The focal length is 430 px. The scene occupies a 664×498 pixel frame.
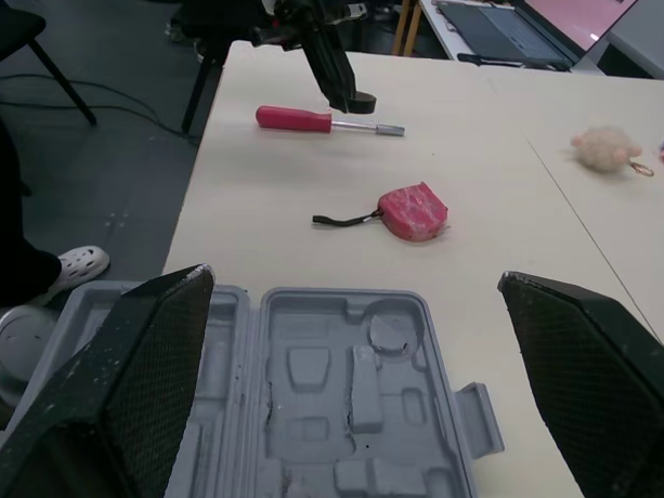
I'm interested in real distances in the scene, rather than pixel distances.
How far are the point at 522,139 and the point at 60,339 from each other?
54.0 cm

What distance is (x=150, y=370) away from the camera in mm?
65

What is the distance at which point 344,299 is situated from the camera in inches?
12.12

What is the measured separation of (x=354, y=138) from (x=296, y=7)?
0.17 metres

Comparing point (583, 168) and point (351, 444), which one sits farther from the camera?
point (583, 168)

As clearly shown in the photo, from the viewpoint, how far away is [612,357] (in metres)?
0.06

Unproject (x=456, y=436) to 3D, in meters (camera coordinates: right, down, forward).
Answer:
(0.072, 0.109, 0.245)

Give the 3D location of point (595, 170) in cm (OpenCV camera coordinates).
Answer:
(31.9, -9.5, 51.3)

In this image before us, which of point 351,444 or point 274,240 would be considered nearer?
point 351,444

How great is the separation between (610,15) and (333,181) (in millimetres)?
863

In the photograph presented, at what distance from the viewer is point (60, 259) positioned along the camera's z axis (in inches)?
40.74

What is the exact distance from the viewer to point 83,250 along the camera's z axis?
1.06 meters

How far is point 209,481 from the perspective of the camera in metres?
0.22

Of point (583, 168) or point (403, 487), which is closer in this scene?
point (403, 487)

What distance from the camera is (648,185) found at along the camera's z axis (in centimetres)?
50.6

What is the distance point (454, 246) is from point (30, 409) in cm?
36.6

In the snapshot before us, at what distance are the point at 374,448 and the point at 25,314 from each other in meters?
0.29

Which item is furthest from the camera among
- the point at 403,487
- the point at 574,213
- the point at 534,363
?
the point at 574,213

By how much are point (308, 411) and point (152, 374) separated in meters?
0.21

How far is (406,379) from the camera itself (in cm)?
27.5

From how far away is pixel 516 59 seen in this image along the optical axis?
3.006 ft

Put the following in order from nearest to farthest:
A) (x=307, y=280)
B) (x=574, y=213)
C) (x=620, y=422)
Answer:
(x=620, y=422) < (x=307, y=280) < (x=574, y=213)

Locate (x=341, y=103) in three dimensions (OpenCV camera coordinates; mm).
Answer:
(8, -133, 388)
